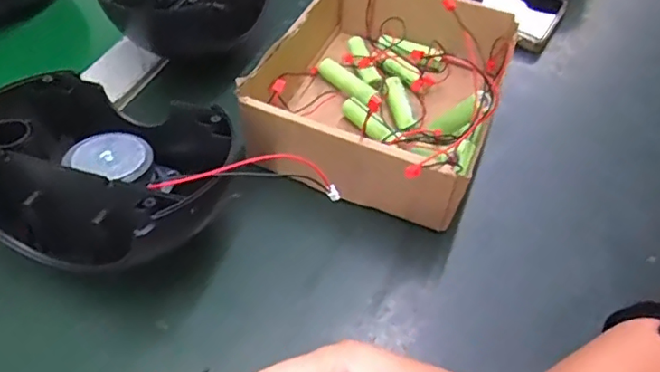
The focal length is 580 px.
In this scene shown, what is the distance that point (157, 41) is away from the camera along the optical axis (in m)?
0.40

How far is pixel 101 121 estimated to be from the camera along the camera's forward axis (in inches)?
12.61

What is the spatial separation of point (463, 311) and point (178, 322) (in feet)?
0.49

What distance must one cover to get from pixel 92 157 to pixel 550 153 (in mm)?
290

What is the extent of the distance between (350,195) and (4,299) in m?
0.19

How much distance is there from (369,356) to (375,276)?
4.72 inches

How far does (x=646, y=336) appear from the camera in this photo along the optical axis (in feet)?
0.78

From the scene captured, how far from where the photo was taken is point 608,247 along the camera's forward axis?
1.139 ft

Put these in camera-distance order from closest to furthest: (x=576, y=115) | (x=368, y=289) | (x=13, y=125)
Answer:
(x=13, y=125)
(x=368, y=289)
(x=576, y=115)

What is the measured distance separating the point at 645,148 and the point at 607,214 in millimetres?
77

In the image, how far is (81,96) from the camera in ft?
1.03

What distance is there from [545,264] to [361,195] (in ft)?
0.38

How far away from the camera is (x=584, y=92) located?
0.43 meters

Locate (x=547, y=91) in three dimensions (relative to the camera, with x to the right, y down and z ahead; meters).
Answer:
(0.164, -0.071, 0.430)

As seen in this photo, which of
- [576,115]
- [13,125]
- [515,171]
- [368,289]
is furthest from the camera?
[576,115]

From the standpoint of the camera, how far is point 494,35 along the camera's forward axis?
39.7 cm

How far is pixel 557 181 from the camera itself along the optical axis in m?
0.38

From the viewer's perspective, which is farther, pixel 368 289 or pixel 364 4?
pixel 364 4

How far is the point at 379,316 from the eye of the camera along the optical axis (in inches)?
12.15

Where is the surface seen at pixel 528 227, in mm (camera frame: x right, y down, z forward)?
(121, 25, 350)

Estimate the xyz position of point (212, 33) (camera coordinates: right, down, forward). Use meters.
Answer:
(-0.084, -0.110, 0.411)

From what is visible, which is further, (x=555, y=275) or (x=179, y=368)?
(x=555, y=275)

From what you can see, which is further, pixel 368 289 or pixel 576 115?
pixel 576 115
